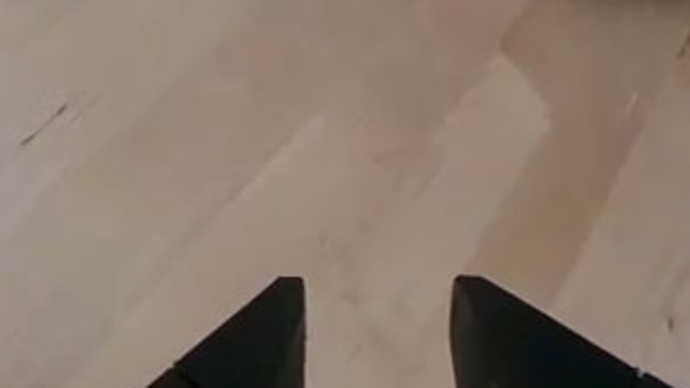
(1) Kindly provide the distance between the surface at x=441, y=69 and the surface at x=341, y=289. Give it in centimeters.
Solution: 13.0 centimeters
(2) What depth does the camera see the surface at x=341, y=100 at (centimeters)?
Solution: 32.8 centimeters
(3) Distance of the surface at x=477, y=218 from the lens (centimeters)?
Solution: 34.8 centimeters
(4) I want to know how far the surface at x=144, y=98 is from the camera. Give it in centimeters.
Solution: 27.7 centimeters
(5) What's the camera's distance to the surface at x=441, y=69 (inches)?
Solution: 14.4 inches
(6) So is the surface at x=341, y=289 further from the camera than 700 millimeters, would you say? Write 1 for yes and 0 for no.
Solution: 0
